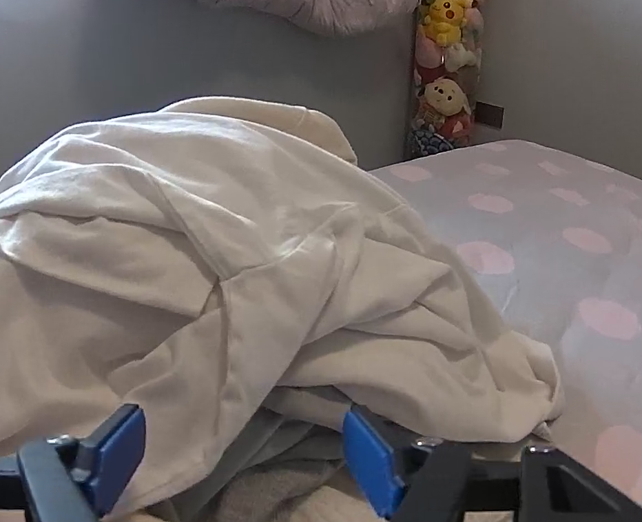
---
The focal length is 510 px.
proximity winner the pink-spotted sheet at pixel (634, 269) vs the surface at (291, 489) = surface at (291, 489)
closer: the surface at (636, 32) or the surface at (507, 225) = surface at (507, 225)
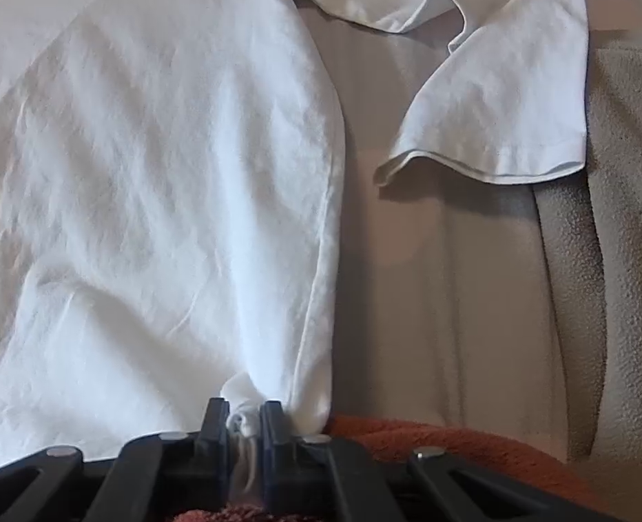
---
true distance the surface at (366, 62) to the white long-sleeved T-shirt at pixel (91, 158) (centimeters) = 19.8
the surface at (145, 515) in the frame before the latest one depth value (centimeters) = 16.3
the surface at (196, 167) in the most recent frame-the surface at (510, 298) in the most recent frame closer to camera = surface at (510, 298) in the most recent frame
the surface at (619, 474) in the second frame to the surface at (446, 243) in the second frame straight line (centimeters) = 14.2
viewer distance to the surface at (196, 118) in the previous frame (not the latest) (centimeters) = 26.5
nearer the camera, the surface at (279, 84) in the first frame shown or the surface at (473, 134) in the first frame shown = surface at (279, 84) in the first frame shown
